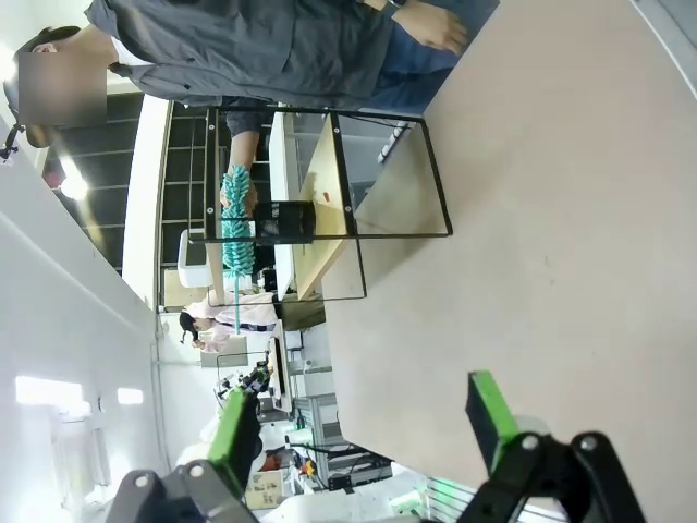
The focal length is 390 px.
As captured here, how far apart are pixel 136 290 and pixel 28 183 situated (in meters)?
3.358

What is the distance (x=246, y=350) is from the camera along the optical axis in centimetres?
548.4

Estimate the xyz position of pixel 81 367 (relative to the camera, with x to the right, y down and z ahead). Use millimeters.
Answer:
(-2234, 819, 2662)

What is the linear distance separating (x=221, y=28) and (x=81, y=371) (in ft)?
10.448

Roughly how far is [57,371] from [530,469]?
10.302ft

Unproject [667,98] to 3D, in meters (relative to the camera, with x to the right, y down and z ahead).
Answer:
(0.255, -0.137, 0.217)

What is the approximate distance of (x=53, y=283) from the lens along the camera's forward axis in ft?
7.612

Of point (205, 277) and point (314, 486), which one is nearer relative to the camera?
point (205, 277)

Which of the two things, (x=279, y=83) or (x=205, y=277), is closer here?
(x=279, y=83)

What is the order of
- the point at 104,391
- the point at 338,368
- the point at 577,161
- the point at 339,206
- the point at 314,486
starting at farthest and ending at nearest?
the point at 104,391
the point at 314,486
the point at 338,368
the point at 339,206
the point at 577,161

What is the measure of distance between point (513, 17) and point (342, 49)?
1.141 feet

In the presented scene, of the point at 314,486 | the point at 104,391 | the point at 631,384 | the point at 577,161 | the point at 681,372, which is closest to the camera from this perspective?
the point at 681,372

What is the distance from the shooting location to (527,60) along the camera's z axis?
36.7cm

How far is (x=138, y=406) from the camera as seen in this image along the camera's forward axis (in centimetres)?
408.7

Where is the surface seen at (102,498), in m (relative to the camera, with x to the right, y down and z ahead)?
(-2.143, 1.992, 2.506)

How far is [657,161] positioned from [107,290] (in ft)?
13.921

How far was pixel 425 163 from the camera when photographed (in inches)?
24.30

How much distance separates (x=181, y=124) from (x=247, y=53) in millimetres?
6093

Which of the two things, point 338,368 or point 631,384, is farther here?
point 338,368

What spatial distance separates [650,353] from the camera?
0.838ft

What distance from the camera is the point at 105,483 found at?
2645 mm

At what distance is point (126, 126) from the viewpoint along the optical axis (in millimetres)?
5295

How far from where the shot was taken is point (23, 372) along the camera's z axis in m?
1.765
